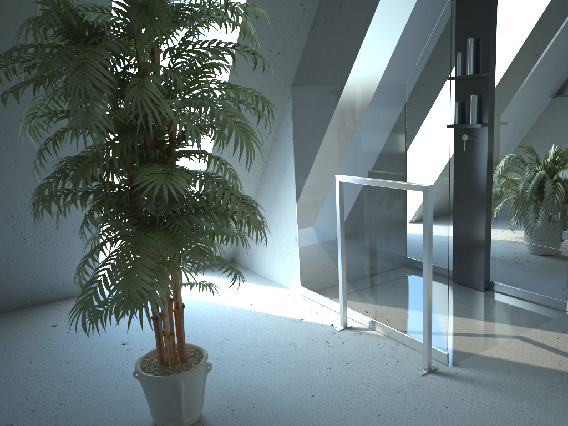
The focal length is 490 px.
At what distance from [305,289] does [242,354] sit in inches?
33.1

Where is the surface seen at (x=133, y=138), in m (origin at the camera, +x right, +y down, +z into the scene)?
(-0.53, -0.26, 1.74)

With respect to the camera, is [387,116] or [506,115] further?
[506,115]

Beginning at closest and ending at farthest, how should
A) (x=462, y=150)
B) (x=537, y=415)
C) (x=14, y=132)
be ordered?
(x=537, y=415), (x=14, y=132), (x=462, y=150)

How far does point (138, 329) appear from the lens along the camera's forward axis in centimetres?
289

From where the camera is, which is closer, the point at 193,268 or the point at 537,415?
the point at 537,415

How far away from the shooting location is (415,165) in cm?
229

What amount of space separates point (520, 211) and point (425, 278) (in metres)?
1.17

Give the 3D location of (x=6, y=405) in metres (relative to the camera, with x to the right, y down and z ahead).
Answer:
(-1.22, 0.85, 2.16)

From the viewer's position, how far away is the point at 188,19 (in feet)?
5.29

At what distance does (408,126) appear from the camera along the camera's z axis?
2289mm

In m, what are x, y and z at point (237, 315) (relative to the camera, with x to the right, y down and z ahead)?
(-0.29, 0.63, 3.02)

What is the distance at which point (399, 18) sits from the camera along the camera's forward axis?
2242mm

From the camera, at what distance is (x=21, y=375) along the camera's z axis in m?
2.42

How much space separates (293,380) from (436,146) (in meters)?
1.23

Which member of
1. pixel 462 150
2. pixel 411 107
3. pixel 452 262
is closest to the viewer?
pixel 411 107

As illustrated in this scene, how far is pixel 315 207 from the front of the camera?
3023mm

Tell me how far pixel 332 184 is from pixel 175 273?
1.48 metres

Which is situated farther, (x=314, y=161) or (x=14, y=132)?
(x=314, y=161)

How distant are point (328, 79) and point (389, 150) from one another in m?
0.60

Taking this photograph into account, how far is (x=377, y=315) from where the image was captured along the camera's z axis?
2.67m

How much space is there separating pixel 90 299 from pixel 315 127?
1.72 metres

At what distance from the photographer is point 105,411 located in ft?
6.80
